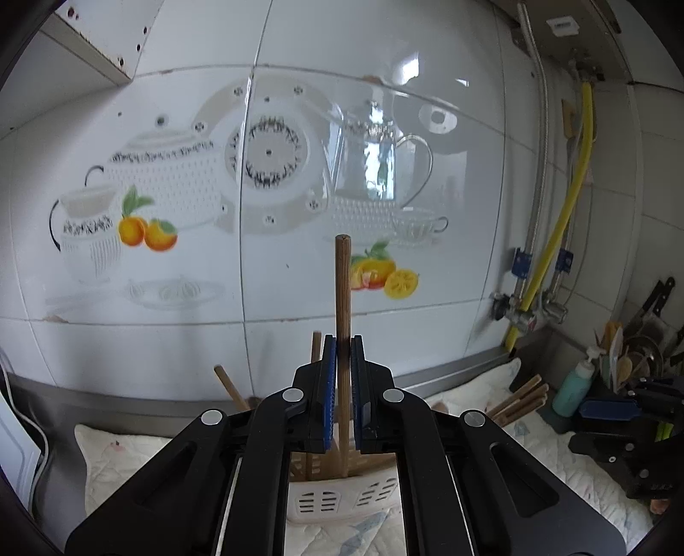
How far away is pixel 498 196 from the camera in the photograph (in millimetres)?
312

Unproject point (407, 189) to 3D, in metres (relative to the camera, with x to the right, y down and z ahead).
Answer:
(0.066, -0.092, 0.264)

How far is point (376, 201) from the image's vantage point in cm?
25.7

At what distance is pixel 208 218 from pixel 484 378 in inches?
18.19

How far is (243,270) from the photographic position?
9.22 inches

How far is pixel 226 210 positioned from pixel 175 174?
0.06m

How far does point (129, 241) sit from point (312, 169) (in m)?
0.19

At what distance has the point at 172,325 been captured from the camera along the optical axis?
22.4cm

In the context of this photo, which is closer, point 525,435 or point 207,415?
point 207,415

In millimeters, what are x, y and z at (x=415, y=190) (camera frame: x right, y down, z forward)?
(77, -93, 267)

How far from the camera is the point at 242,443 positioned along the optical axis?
63 mm

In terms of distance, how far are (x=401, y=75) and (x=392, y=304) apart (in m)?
0.26

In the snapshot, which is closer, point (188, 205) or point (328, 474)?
point (328, 474)

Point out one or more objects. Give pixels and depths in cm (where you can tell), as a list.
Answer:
- tiled wall (171, 300): 21.6 cm
- chopstick (343, 291)
- white basket (342, 501): 19.2 cm

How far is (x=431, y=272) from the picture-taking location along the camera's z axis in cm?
31.1

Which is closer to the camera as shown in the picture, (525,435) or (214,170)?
(214,170)

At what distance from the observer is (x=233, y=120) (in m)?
0.18

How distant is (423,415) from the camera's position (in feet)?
0.23
